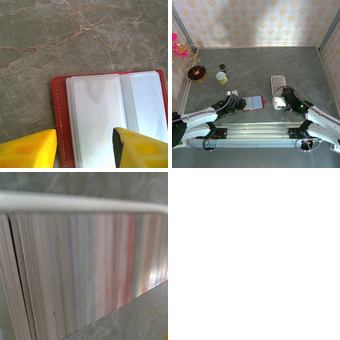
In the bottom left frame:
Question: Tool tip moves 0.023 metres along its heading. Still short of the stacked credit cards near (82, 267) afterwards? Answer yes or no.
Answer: yes

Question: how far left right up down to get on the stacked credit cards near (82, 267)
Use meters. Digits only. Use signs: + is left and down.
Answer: (-0.001, -0.027)

